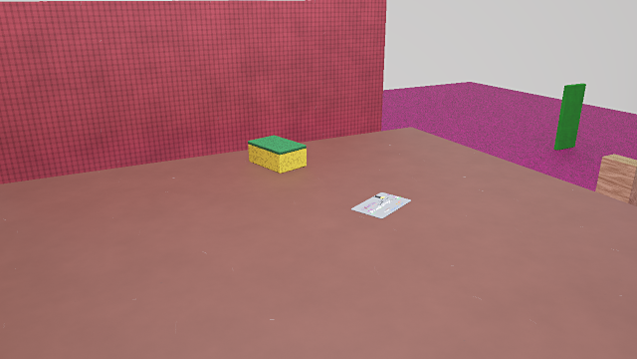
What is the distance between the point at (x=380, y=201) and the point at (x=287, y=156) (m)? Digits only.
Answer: 0.207
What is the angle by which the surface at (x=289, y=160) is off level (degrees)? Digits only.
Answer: 90
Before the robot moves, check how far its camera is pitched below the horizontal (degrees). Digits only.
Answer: 20
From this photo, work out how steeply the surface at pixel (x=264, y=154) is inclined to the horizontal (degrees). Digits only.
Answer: 89
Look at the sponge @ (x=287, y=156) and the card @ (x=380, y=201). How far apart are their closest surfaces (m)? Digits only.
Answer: 0.179
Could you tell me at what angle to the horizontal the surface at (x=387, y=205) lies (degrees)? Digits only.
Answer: 0
